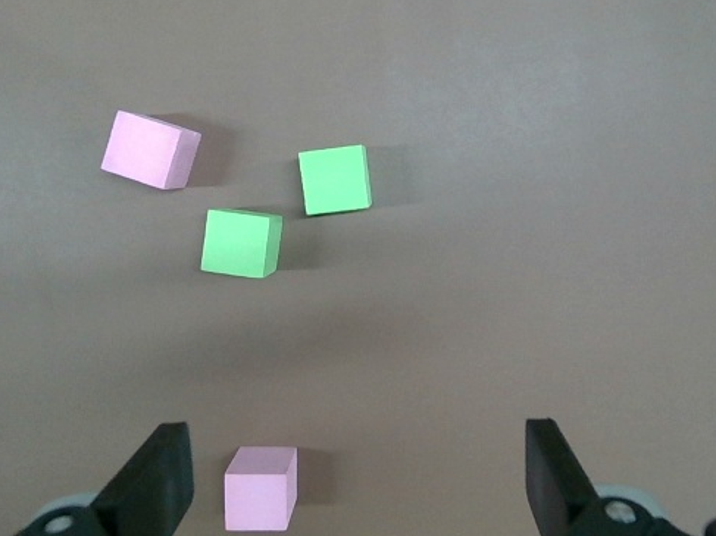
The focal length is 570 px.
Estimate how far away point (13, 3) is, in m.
0.581
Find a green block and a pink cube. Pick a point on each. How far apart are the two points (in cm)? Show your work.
Green block: pixel (337, 182), depth ≈ 53.2 cm
Pink cube: pixel (150, 151), depth ≈ 53.2 cm
Offset in the image plane ≈ 17.8 cm
Depth offset = 53.2 - 53.2 = 0.0 cm
Total distance = √(offset in the image plane² + depth offset²) = √(17.8² + 0.0²) = 17.8 cm
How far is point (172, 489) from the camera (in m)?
0.137
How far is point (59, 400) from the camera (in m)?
0.618
